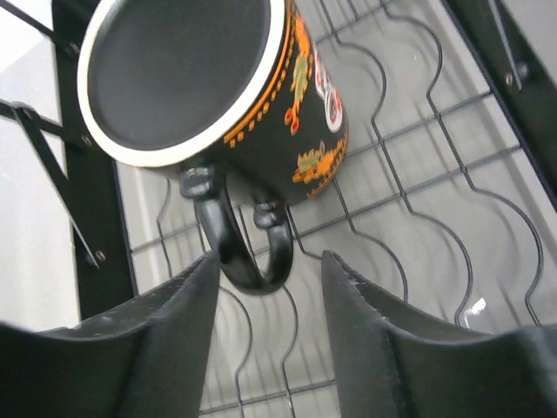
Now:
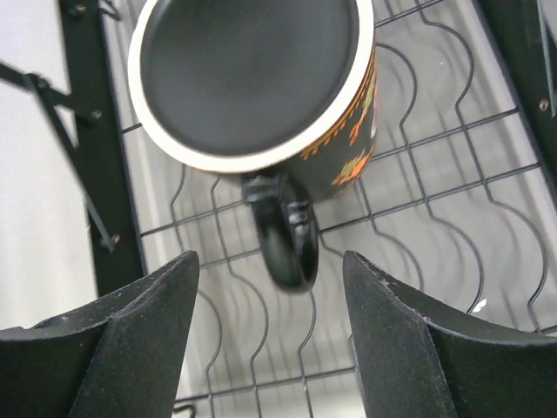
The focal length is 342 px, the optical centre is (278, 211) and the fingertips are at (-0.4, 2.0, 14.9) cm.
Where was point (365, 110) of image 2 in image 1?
[300, 94]
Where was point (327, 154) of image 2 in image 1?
[264, 143]
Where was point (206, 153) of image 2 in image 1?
[141, 150]
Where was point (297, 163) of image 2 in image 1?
[231, 153]
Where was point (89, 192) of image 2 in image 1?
[74, 211]
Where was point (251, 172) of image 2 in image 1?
[182, 165]
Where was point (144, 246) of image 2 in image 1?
[134, 261]
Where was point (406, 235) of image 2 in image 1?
[388, 234]
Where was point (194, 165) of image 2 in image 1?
[131, 163]
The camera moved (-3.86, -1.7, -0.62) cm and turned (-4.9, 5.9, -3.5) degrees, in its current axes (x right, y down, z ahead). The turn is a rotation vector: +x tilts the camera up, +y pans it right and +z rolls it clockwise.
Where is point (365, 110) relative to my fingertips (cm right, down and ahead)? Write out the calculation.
Match in image 1: (300, 94)
Lens distortion: small
Without the rotation = (300, 94) rotated by (4.9, -5.9, 3.5) degrees = (273, 61)
Parallax in x = 273 - 365 = -92 px
Pixels from centre = 273 - 278 = -5 px
Depth = (focal length * move right - pixels from centre * move ahead) / parallax = (342 * (-3.86) - (-5) * (-0.62)) / (-92) = (-1320.12 - 3.1) / (-92) = -1323.22 / (-92) = 14.4 cm
Right of the camera = (x - centre x) * depth / focal length = (365 - 278) * 14.4 / 342 = 3.7 cm
Down from the camera = (y - centre y) * depth / focal length = (110 - 211) * 14.4 / 342 = -4.3 cm
Offset = (right, down, depth) - fingertips = (3.7, -4.3, 14.4) - (-0.4, 2.0, 14.9) = (4.1, -6.3, -0.5) cm
Between the fingers? no
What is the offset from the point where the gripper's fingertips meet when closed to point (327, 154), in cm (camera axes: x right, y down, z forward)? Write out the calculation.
Match in image 1: (264, 143)
Lens distortion: small
Without the rotation = (264, 143) rotated by (4.9, -5.9, 3.5) degrees = (233, 109)
Parallax in x = 233 - 327 = -94 px
Pixels from centre = 233 - 278 = -45 px
Depth = (focal length * move right - pixels from centre * move ahead) / parallax = (342 * (-3.86) - (-45) * (-0.62)) / (-94) = (-1320.12 - 27.9) / (-94) = -1348.02 / (-94) = 14.3 cm
Right of the camera = (x - centre x) * depth / focal length = (327 - 278) * 14.3 / 342 = 2.0 cm
Down from the camera = (y - centre y) * depth / focal length = (154 - 211) * 14.3 / 342 = -2.4 cm
Offset = (right, down, depth) - fingertips = (2.0, -2.4, 14.3) - (-0.4, 2.0, 14.9) = (2.4, -4.4, -0.6) cm
Between the fingers? no
